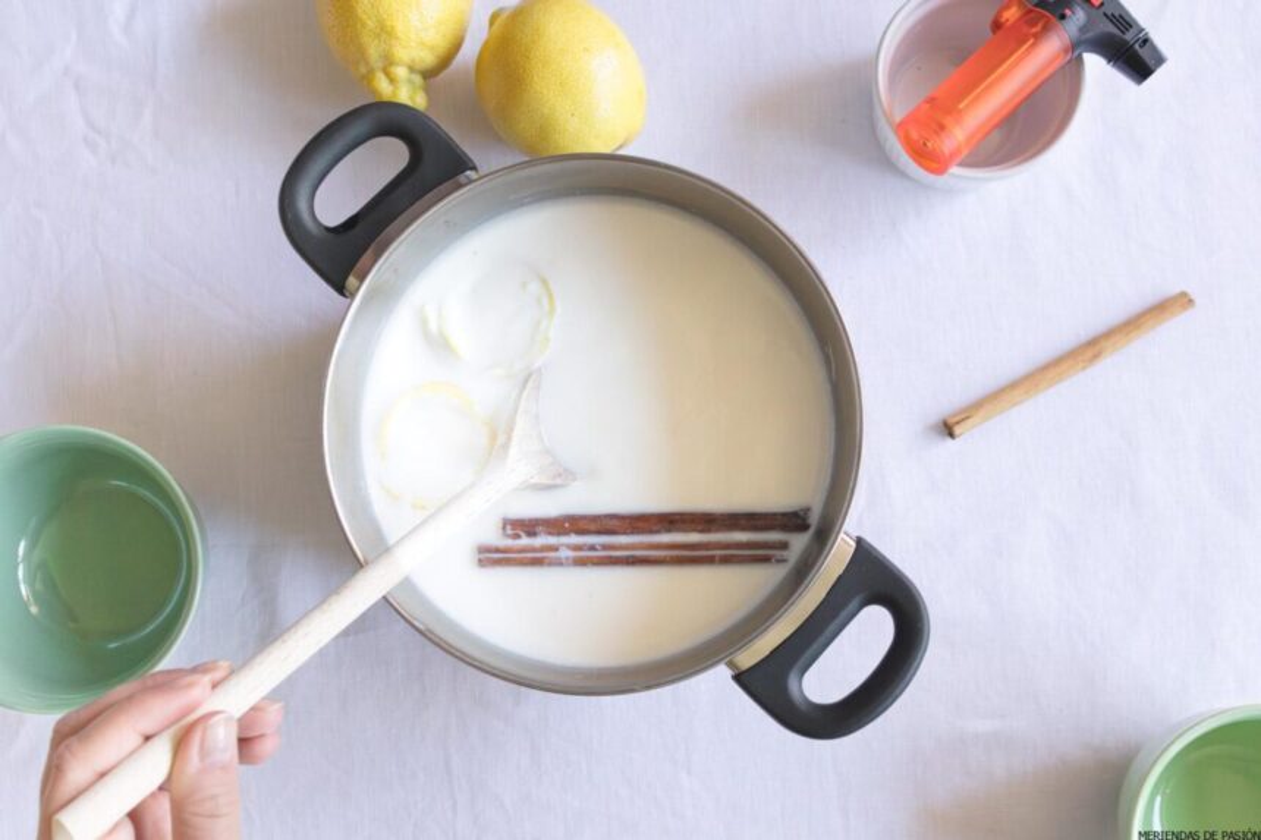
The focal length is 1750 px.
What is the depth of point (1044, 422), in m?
0.73
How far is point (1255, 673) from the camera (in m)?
0.72
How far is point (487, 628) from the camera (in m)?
0.70
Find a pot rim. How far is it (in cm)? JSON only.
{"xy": [509, 170], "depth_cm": 66.3}
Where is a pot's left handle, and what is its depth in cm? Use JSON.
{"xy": [381, 205], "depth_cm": 66.6}
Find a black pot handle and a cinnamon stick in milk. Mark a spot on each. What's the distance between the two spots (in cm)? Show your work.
Black pot handle: pixel (824, 631), depth ≈ 65.4 cm
Cinnamon stick in milk: pixel (659, 522), depth ≈ 69.7 cm
Offset in the image plane ≈ 7.2 cm
Depth offset = 69.7 - 65.4 = 4.3 cm
Total distance = √(offset in the image plane² + depth offset²) = √(7.2² + 4.3²) = 8.4 cm
